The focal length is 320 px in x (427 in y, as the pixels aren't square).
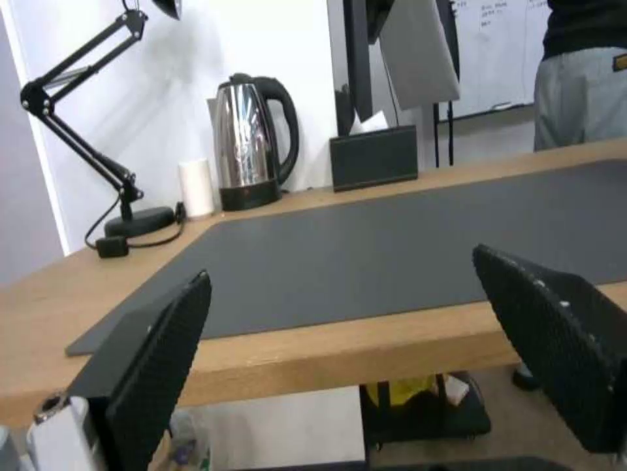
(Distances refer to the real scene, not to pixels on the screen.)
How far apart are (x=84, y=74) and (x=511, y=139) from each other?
10.161ft

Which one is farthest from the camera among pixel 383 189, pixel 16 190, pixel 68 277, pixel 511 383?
pixel 511 383

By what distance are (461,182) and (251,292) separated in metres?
0.478

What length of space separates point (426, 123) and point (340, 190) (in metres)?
2.274

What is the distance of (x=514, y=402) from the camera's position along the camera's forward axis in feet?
4.030

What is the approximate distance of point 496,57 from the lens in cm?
248.0

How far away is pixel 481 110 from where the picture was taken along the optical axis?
2583mm

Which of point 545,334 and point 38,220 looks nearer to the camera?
point 545,334

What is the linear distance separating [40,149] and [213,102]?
0.562 meters

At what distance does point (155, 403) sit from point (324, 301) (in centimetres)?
19.8

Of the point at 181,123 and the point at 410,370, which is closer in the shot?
the point at 410,370

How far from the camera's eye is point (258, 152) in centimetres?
72.3

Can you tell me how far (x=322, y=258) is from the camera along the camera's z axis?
363mm

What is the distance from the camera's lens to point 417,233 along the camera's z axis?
0.385m

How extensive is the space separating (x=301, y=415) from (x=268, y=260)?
2.421 feet

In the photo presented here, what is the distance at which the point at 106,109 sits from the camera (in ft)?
2.809

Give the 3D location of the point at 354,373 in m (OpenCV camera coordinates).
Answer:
(0.028, 0.065, 0.210)

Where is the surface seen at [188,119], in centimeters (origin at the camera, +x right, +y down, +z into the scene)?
(-33.1, -24.2, 85.1)

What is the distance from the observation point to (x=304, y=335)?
23.2 cm

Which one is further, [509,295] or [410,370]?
[410,370]

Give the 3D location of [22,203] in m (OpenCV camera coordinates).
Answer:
(-0.775, -0.074, 0.844)

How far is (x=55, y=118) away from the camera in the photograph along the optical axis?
2.115 feet

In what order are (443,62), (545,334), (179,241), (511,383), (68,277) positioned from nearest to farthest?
(545,334) < (68,277) < (179,241) < (511,383) < (443,62)
